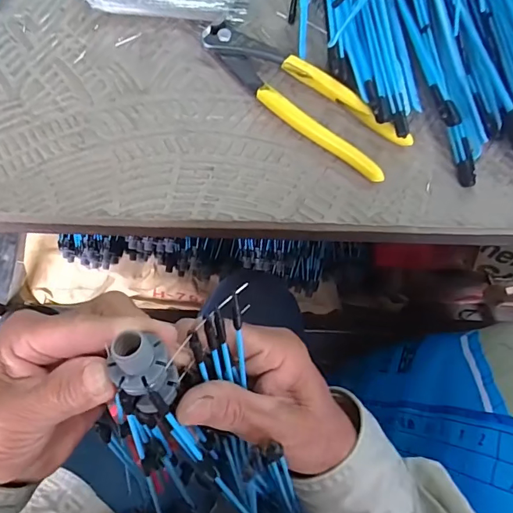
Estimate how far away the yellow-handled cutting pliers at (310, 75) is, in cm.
32.0
